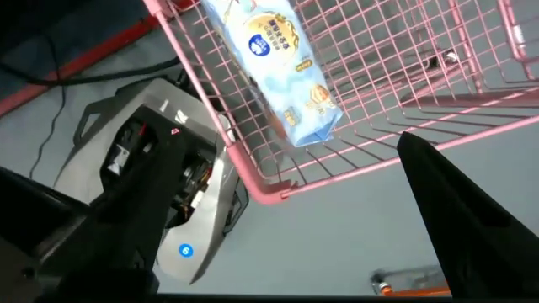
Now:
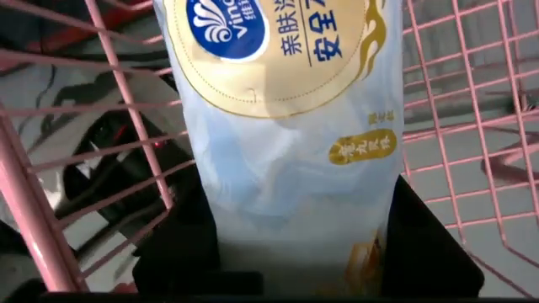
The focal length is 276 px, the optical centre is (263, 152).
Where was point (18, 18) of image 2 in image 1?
[33, 56]
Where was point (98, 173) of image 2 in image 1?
[128, 168]
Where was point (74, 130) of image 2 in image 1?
[105, 136]
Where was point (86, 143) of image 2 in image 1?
[114, 146]
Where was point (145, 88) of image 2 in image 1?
[157, 92]
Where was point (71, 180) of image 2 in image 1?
[106, 178]
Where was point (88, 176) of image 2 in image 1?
[118, 173]
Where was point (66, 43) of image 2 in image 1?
[75, 69]
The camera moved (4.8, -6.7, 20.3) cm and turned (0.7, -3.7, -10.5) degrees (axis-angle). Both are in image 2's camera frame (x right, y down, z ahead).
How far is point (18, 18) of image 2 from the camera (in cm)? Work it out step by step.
Same point in image 1: (33, 56)
Lens distortion: small
With the camera's turn undone = (33, 56) rotated by (-0.7, 3.7, 10.5) degrees = (82, 28)
Disparity in x = 82 - 18 = 64 px
Pixels from centre = 82 - 263 = -181 px
Depth = (focal length × move right - pixels from centre × move ahead) / disparity = (276 × 4.8 - (-181) × 20.3) / 64 = (1324.8 - (-3674.3)) / 64 = 4999.1 / 64 = 78.1 cm
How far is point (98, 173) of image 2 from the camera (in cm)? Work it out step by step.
Same point in image 1: (128, 168)
Lens distortion: small
With the camera's turn undone = (128, 168) rotated by (-0.7, 3.7, 10.5) degrees = (148, 148)
Disparity in x = 148 - 98 = 50 px
Pixels from centre = 148 - 263 = -115 px
Depth = (focal length × move right - pixels from centre × move ahead) / disparity = (276 × 4.8 - (-115) × 20.3) / 50 = (1324.8 - (-2334.5)) / 50 = 3659.3 / 50 = 73.2 cm
